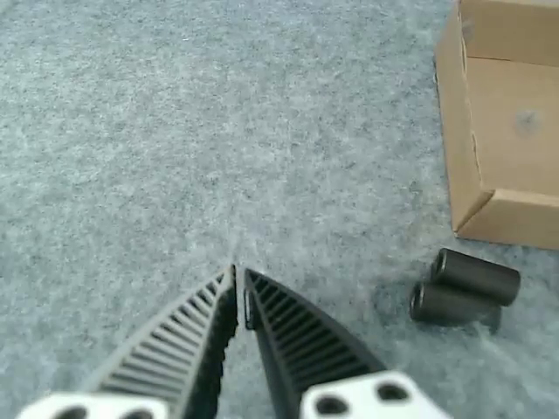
Compute the depth difference, point <86, 100> minus point <448, 391>. In cm, please. -> about 8.9cm
Roughly how much farther back than point <548, 324> is point <65, 82> in cm? -> about 9.0cm
Work out how far point <65, 82> is from point <6, 85>. In cm, please. -> about 4.4cm
Estimate the distance from the camera to point <6, 85>. In cm, please. -> about 29.0cm
What's the z-distance of point <289, 224> from the camera in cm? -> about 23.3cm
What's the straight distance from point <448, 391> over to point <548, 324> in cm? -> about 6.3cm
Find the distance between point <542, 106> and the camera. In cm, please. -> about 27.2cm
Estimate the true distance between point <86, 100> and point <542, 106>. In cm, please. -> about 31.9cm
